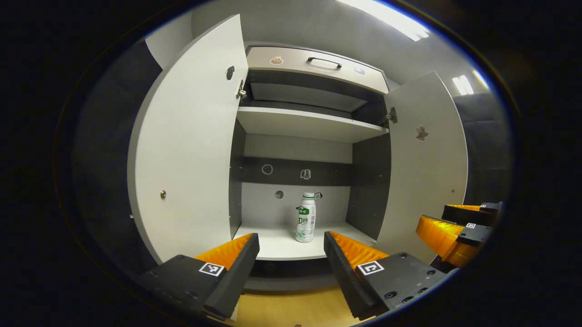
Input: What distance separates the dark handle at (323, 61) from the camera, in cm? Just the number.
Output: 36.5
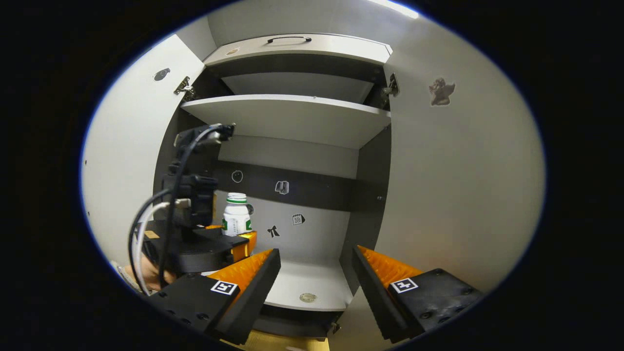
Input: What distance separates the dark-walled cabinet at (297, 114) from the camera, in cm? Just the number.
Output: 30.6
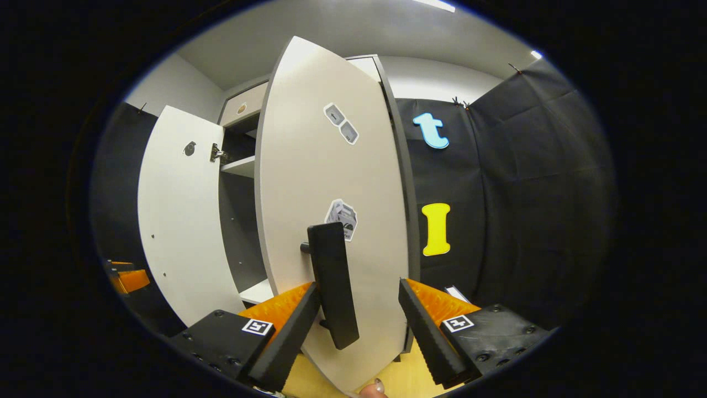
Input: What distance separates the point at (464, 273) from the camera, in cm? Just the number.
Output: 91.3
